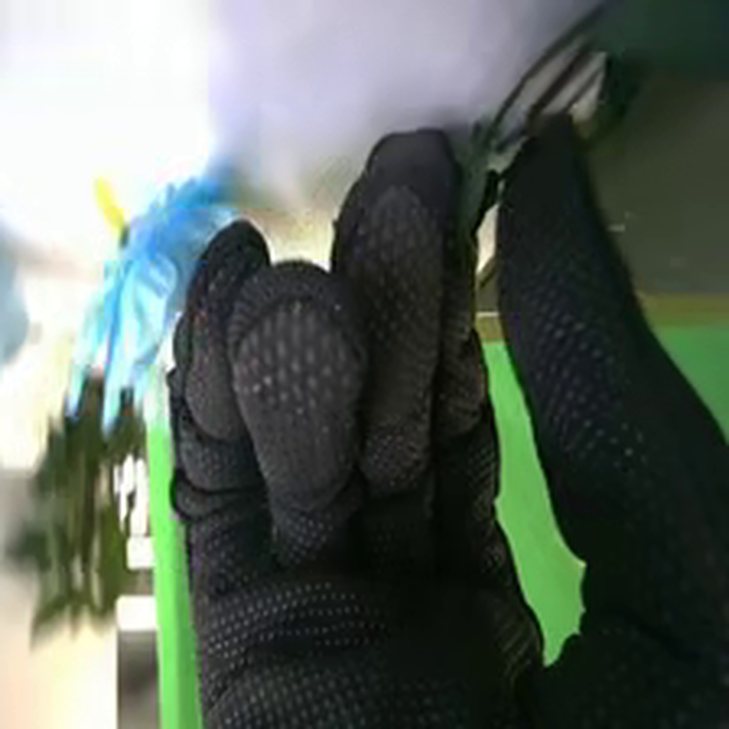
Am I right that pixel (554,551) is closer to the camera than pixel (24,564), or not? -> yep
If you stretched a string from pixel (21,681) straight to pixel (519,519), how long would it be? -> roughly 2.94 m
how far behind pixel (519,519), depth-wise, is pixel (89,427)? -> roughly 1.30 m
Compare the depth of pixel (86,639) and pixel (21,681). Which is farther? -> pixel (86,639)
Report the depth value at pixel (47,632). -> roughly 2.38 m
